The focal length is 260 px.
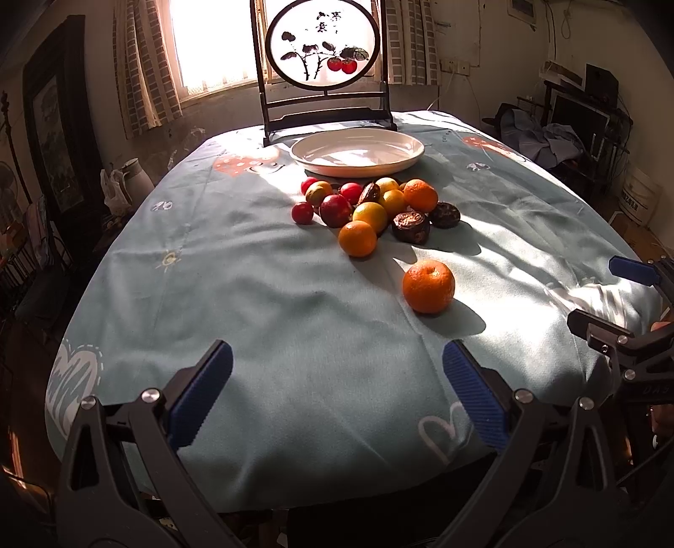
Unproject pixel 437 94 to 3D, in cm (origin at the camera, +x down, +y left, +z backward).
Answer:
(-93.6, -54.4, -110.0)

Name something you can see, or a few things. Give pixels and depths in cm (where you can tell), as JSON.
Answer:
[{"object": "white jug", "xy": [137, 175], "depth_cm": 79.3}, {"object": "lone orange", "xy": [428, 287], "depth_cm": 19.5}, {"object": "empty white plate", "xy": [357, 152], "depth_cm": 48.9}, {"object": "tablecloth", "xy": [252, 295], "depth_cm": 24.2}, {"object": "round painted screen", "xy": [322, 44]}]

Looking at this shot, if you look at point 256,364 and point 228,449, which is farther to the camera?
point 256,364

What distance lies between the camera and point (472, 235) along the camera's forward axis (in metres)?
0.287

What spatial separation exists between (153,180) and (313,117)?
3.782 ft

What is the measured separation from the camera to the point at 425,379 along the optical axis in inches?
6.23

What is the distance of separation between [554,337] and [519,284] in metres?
0.072

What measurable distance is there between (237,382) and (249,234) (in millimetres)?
201

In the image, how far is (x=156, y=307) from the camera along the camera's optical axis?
0.236 meters

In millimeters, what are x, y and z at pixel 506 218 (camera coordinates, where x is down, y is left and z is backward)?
(-70, -241, -306)

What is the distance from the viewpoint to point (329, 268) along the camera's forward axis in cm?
26.3

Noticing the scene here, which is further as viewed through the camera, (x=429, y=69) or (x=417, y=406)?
(x=429, y=69)

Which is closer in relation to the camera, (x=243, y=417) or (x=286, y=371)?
(x=243, y=417)

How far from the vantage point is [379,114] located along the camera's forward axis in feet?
2.120

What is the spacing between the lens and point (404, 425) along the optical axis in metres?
0.136

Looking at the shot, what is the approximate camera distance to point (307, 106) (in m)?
1.103

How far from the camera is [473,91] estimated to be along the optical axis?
1.093 metres

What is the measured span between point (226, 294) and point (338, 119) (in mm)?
608
